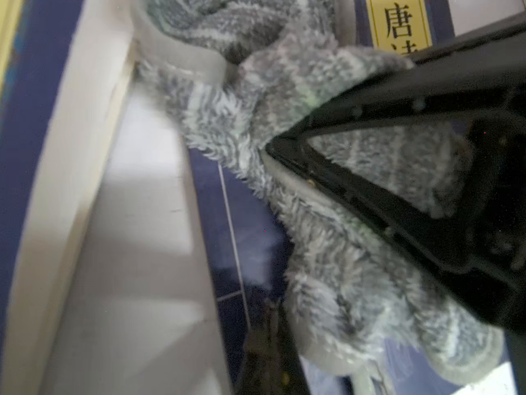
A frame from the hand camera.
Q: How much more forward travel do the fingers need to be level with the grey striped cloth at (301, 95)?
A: 1.5 cm
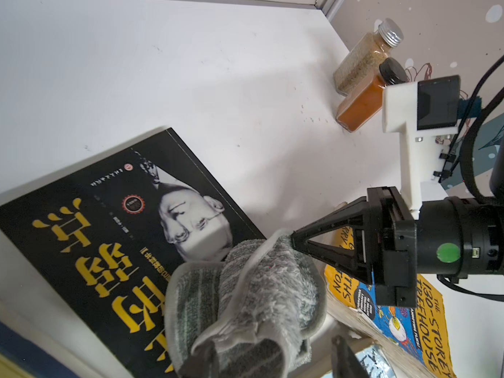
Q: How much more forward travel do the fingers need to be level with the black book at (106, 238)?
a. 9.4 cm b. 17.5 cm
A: a
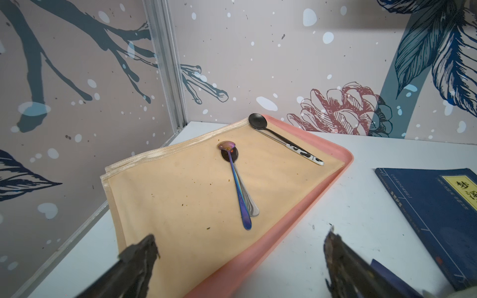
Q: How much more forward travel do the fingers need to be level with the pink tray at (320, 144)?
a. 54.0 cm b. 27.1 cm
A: b
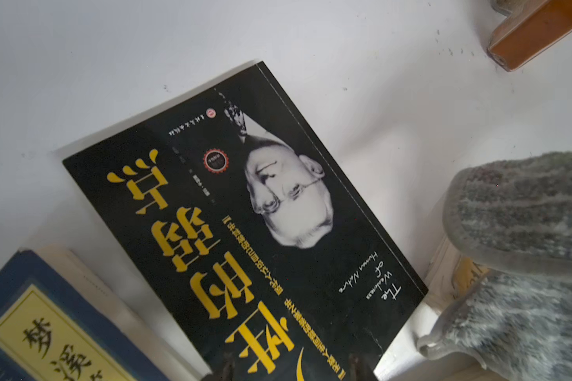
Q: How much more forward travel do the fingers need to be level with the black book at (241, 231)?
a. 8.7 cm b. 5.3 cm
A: a
